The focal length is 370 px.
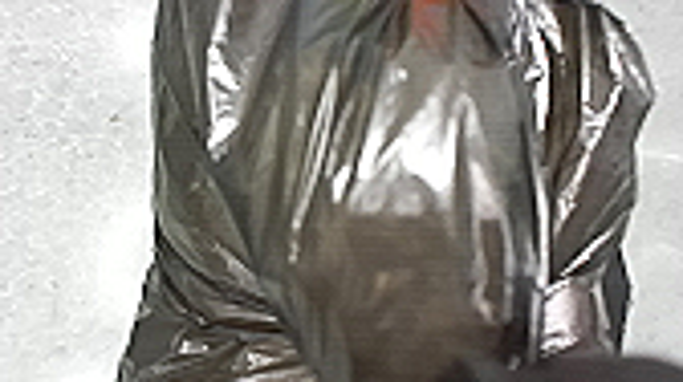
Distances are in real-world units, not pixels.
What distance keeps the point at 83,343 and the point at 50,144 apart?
0.350 m

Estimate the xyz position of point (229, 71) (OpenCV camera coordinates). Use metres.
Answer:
(-0.043, -0.046, 0.142)

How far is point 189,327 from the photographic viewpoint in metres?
0.148

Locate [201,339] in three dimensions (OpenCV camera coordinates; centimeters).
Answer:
(-5.5, 5.8, 14.5)

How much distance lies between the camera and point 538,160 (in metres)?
0.118

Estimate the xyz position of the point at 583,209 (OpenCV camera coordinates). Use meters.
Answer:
(0.084, 0.006, 0.129)

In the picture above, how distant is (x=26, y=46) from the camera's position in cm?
64.4

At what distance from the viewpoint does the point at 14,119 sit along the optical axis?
62.8 centimetres

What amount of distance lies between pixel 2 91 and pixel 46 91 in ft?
0.208

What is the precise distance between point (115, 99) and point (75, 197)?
19.0cm

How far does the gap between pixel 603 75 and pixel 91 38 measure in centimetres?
81.4

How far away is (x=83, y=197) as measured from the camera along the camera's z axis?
0.650 metres

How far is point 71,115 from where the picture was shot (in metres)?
0.656

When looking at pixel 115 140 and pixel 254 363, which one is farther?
pixel 115 140

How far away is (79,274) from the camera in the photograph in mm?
640

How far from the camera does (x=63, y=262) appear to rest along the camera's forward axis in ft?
2.077

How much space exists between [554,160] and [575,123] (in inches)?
0.61

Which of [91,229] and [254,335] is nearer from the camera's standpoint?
[254,335]

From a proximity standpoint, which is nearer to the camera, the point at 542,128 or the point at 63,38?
the point at 542,128

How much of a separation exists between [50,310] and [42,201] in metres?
0.187

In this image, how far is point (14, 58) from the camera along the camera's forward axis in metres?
0.637
